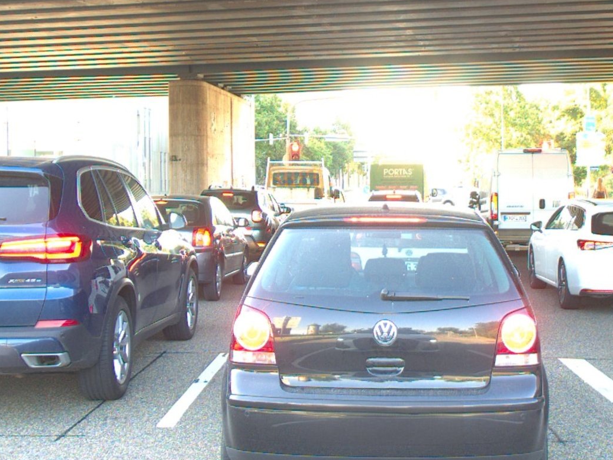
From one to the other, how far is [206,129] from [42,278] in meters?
24.6

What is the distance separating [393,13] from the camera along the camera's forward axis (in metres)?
20.3

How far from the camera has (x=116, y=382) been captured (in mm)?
6989

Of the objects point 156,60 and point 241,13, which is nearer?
point 241,13

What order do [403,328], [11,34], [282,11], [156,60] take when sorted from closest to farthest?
[403,328] < [282,11] < [11,34] < [156,60]

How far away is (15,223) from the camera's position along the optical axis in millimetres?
6465

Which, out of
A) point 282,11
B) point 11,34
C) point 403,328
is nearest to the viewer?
point 403,328

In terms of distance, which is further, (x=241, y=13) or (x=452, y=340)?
(x=241, y=13)

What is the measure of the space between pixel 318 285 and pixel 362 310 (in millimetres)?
231

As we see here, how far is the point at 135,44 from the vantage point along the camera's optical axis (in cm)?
2414

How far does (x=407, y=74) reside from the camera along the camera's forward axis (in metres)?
32.0

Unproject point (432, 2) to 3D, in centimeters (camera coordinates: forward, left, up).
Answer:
(1893, -253, 435)

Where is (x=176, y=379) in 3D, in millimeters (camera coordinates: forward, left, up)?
(7947, 1060, -1162)

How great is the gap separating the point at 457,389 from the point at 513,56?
83.1ft

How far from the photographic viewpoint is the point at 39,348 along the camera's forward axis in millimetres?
6307

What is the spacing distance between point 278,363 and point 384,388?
52 centimetres

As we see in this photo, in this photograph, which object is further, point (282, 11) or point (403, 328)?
point (282, 11)

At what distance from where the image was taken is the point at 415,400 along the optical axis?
423 cm

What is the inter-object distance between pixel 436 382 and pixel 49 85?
33.6m

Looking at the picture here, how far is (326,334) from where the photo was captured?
14.3 feet

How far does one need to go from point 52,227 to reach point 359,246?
2.78 m

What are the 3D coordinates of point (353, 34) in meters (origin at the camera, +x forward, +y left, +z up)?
(22.86, -1.14, 4.49)

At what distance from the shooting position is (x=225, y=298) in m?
14.2
